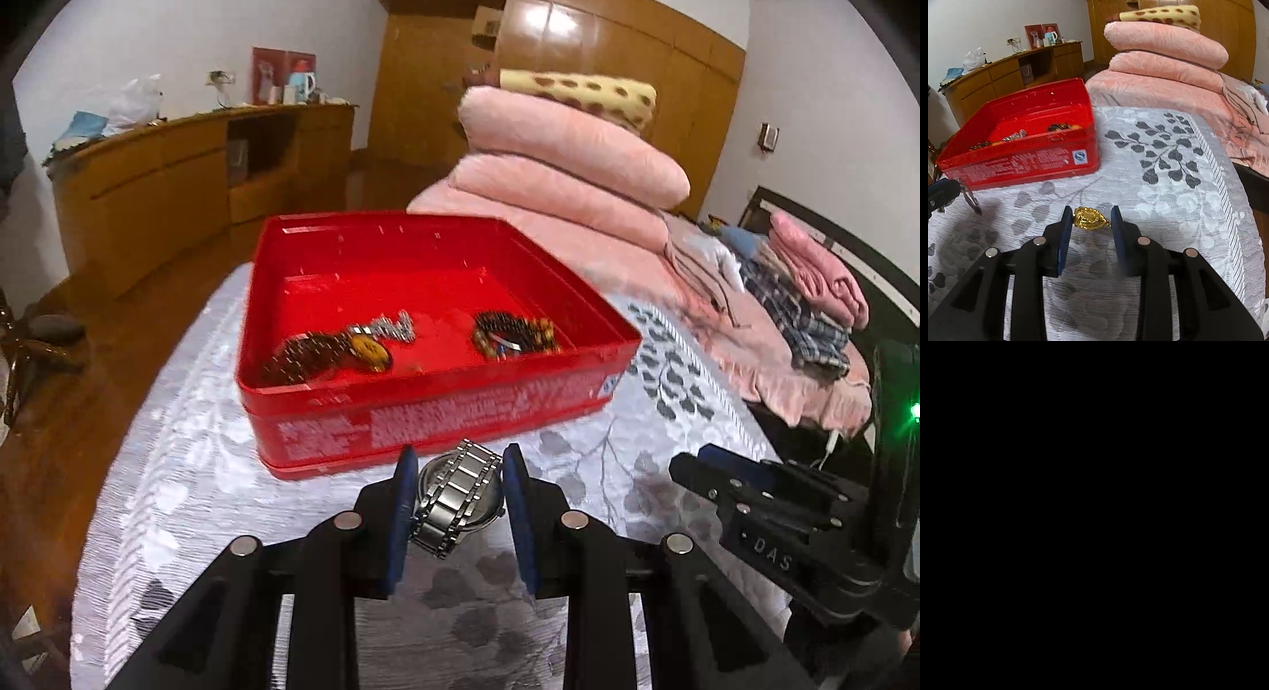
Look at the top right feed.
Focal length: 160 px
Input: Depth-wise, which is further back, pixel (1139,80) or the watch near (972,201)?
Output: pixel (1139,80)
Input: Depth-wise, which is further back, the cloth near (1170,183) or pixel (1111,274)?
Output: the cloth near (1170,183)
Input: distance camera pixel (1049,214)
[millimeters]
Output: 167mm
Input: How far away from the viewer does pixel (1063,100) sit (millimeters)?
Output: 341mm
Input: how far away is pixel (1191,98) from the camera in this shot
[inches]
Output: 21in
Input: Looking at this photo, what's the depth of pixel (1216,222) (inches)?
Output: 6in
